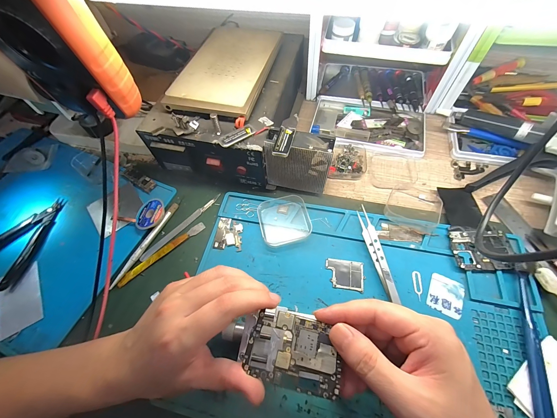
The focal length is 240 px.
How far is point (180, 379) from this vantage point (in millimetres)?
179

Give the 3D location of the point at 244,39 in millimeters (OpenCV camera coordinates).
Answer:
(-50, -254, 361)

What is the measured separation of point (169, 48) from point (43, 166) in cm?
29.5

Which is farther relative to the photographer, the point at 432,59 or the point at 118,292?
the point at 432,59

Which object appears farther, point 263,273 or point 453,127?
point 453,127

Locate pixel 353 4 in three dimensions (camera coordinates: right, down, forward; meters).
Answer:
(0.105, -0.284, 0.336)

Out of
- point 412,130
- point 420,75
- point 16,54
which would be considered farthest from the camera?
point 420,75

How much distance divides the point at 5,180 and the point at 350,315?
0.540 meters

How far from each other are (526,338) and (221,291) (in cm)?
29.9

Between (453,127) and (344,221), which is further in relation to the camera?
(453,127)

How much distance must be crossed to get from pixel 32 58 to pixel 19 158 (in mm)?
302

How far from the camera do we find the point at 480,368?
0.769ft

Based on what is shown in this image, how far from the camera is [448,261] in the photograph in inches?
11.21

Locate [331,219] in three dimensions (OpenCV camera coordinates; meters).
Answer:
(0.071, 0.014, 0.322)

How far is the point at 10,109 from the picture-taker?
0.435 meters

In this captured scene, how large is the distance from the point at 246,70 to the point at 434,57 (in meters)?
0.269

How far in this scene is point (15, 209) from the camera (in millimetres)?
355

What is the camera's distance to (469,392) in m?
0.145

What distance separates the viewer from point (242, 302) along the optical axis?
0.599 feet

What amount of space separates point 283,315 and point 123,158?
1.179ft

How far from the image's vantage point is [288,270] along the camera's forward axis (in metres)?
0.292

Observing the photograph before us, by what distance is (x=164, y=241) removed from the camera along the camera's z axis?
0.321 meters

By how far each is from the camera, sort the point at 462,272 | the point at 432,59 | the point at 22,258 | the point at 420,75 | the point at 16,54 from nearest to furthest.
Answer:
the point at 16,54 → the point at 462,272 → the point at 22,258 → the point at 432,59 → the point at 420,75
